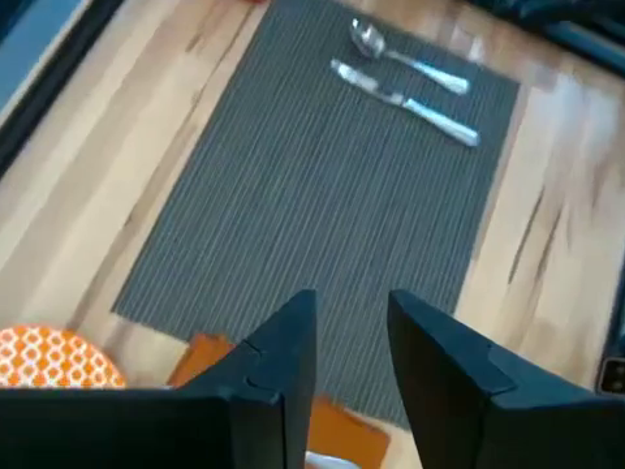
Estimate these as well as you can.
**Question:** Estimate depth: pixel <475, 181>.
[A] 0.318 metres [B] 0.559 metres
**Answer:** B

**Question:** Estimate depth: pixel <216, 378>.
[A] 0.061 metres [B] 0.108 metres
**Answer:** A

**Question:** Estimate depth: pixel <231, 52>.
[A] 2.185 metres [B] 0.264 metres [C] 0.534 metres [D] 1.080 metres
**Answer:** C

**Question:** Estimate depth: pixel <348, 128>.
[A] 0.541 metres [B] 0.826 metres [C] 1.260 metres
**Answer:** A

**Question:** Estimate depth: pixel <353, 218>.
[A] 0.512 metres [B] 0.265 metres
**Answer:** A

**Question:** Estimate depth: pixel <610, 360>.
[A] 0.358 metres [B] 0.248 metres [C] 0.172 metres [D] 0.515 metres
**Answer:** D

